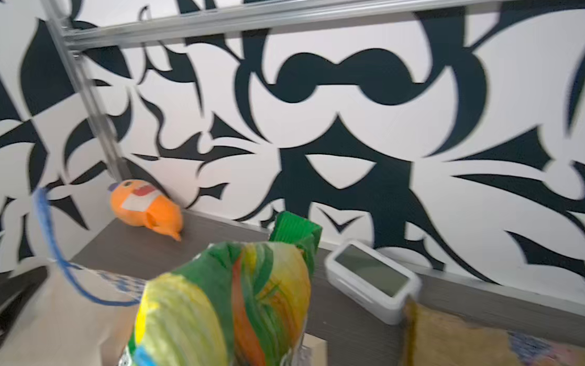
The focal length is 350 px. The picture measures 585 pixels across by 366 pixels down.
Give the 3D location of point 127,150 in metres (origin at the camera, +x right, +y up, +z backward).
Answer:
(-0.438, 0.081, -0.864)

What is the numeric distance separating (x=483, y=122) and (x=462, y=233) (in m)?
0.18

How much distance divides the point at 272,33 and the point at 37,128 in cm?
56.0

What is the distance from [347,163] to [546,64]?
0.28 m

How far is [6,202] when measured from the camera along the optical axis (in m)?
0.65

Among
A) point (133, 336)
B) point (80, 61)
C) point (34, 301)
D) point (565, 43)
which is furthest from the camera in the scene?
point (80, 61)

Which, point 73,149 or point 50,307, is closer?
point 50,307

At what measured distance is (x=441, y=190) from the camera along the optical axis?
0.60 meters

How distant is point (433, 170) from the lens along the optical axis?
0.59 m

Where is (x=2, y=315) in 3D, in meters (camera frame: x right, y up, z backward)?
(-0.275, -0.119, -0.286)

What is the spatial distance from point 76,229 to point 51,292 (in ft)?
1.85

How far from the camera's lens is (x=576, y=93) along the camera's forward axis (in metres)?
0.48

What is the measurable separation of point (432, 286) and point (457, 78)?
1.004ft

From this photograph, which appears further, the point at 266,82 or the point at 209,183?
the point at 209,183

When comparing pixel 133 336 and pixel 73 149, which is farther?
pixel 73 149

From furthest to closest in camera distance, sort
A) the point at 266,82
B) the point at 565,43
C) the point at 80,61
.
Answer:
the point at 80,61 > the point at 266,82 > the point at 565,43

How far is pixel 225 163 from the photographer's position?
751 mm

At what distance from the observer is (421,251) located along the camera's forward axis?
0.67 meters

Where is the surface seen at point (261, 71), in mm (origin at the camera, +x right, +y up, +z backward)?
(-60, 179, -611)

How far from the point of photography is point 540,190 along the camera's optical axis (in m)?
0.55

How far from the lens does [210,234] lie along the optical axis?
30.04 inches

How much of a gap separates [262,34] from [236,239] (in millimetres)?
383

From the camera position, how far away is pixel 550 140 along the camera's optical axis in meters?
0.51
